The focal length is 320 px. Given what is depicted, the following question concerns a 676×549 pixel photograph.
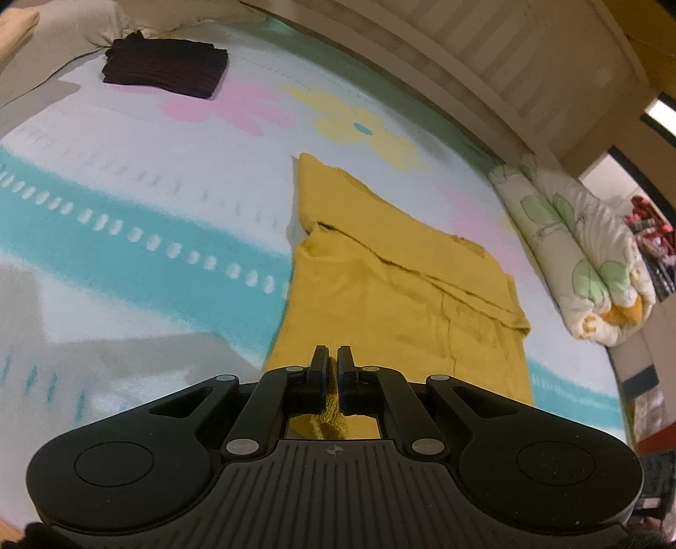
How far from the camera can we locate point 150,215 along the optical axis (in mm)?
222

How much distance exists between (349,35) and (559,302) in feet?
3.430

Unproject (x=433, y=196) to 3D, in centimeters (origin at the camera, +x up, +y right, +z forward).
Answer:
(17.0, 18.3, 55.5)

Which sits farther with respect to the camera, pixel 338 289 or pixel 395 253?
pixel 395 253

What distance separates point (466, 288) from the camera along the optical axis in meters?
0.409

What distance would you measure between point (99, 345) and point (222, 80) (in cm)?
46.5

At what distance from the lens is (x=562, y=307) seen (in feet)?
2.049

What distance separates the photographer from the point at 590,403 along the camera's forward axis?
493 mm

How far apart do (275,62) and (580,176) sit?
129.7 cm

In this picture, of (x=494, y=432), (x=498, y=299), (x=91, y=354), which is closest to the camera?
(x=494, y=432)

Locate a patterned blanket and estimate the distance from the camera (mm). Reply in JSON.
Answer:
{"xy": [126, 202], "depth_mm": 214}

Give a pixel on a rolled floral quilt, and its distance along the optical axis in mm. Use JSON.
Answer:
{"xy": [582, 262], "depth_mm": 597}

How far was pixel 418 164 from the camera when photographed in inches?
24.48

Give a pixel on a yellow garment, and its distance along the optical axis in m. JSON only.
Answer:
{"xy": [392, 287], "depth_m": 0.328}

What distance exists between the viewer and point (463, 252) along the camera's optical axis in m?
0.467

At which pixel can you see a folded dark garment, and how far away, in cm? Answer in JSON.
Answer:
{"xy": [165, 68], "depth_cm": 33.9}

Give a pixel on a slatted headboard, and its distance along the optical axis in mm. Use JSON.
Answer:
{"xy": [485, 55], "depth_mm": 845}

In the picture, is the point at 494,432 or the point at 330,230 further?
the point at 330,230

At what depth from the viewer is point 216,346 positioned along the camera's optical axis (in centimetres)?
19.7

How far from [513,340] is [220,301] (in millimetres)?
408

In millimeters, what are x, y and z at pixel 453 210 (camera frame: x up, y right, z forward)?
(148, 229, 571)

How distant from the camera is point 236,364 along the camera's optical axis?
0.649 ft
